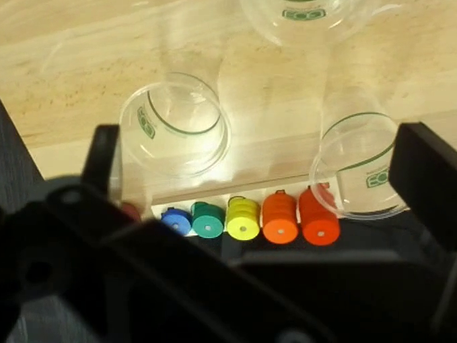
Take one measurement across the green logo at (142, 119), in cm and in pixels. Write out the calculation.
Real span ≈ 3.7 cm
Edge pixels: (137, 109), (153, 138)
Apparent span = √((153 - 137)² + (138 - 109)²) = 33 px
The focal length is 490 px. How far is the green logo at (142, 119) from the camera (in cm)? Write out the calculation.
Distance = focal length × real span / apparent span = 490 × 3.7 / 33 = 54.9 cm
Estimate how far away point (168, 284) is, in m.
0.080
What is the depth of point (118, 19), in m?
0.482
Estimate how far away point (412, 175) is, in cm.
14.9
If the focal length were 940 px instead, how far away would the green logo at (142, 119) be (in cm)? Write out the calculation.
Distance = focal length × real span / apparent span = 940 × 3.7 / 33 = 105.4 cm
